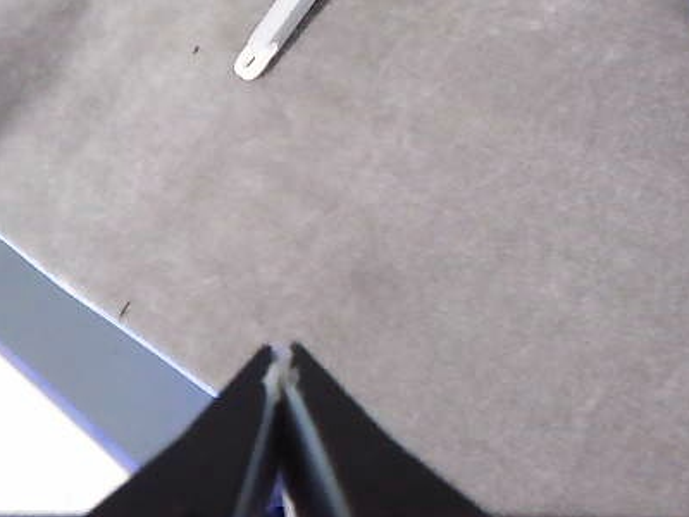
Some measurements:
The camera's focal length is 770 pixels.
Q1. Which is closer to the camera if you compare the surface at x=0, y=478 and the surface at x=531, y=488?
A1. The surface at x=531, y=488.

Q2. Need depth of the surface at x=555, y=283 from the camera. (in centimeters)
A2. 32.4 centimeters.

Q3. How much more distant than the surface at x=421, y=412 is the surface at x=421, y=61 (centimeters)?
A3. 6.1 centimeters.

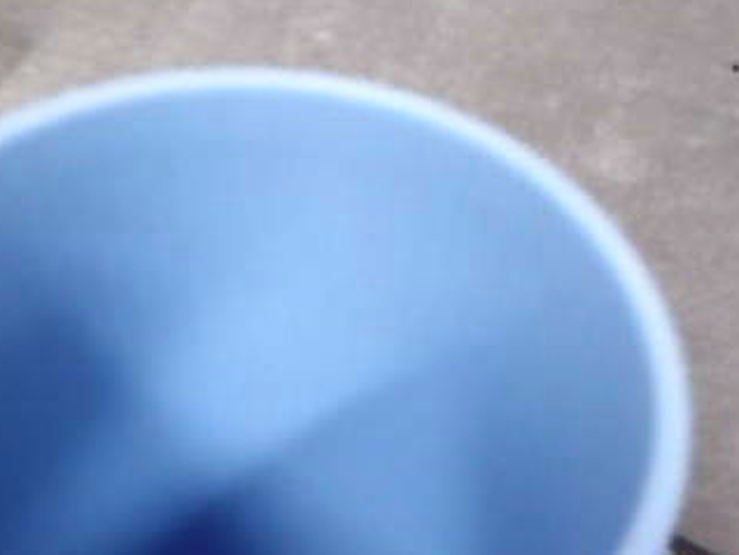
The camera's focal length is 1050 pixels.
Q4. Which is closer to the camera if you compare the surface at x=304, y=1 and the cup @ x=222, y=486?
A4. The cup @ x=222, y=486.

Q5. Need depth of the surface at x=460, y=458 from the camera. (in centimeters)
A5. 13.5 centimeters.

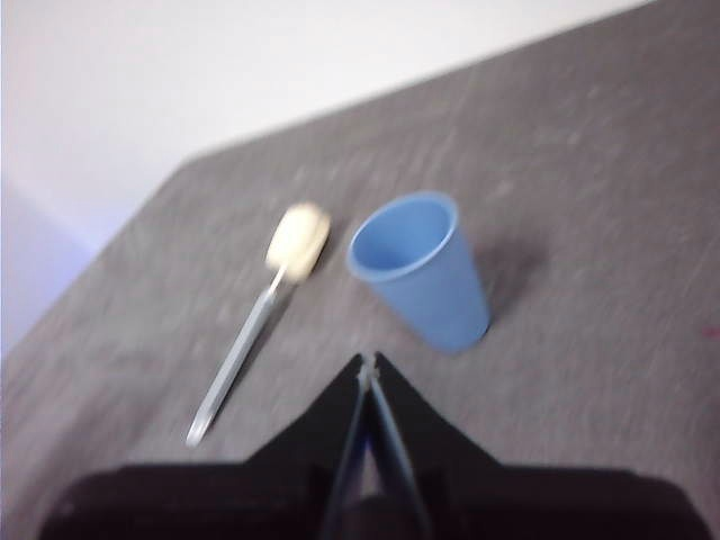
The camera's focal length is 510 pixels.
Q6. Which is closer to the camera if you compare the surface at x=164, y=149 and the cup @ x=422, y=270?
A6. The cup @ x=422, y=270.

Q7. Need depth of the brush @ x=262, y=304 from the camera. (in centimeters)
A7. 52.8 centimeters.

